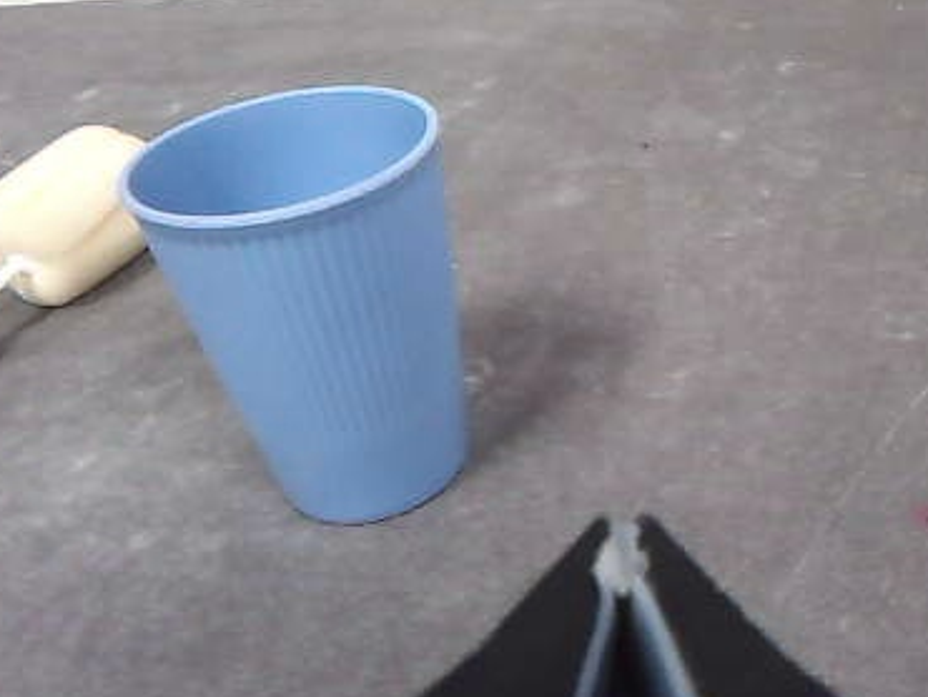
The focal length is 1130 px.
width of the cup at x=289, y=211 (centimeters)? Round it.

Best guess: 7 centimeters.

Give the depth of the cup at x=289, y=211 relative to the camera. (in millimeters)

260 millimeters or so.

